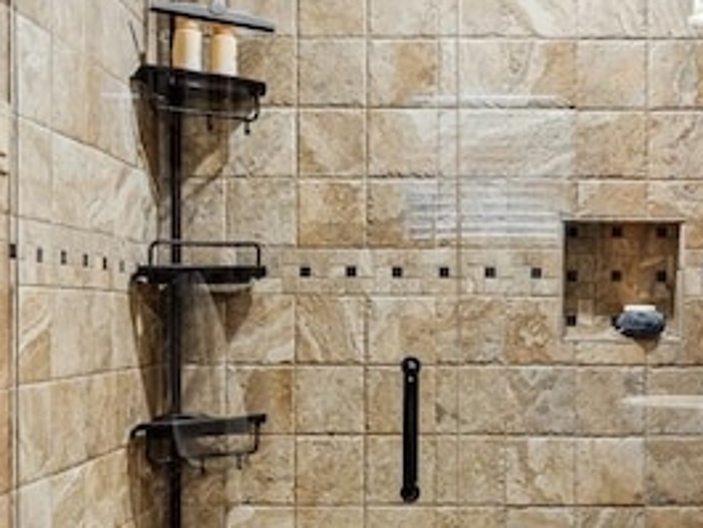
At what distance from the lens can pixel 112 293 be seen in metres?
2.38

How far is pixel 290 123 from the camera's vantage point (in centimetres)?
253

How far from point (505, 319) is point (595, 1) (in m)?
0.72

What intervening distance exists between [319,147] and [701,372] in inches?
37.8

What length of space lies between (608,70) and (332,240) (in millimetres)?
701

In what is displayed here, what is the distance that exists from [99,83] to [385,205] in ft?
2.08

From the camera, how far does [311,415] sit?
8.14ft

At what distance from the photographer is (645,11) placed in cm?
238

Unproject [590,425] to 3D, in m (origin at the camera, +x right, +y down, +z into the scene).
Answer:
(0.51, 0.34, 2.34)

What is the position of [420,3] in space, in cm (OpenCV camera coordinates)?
(15, -56, 245)

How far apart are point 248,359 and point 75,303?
424mm

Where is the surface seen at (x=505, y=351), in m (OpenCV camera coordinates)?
(0.33, 0.19, 2.37)

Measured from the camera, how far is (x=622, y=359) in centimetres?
232

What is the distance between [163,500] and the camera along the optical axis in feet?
8.15

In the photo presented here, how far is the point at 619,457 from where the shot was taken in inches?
91.6

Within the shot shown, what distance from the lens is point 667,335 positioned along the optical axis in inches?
90.8

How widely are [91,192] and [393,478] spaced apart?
0.86 metres

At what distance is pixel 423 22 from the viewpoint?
8.03 ft
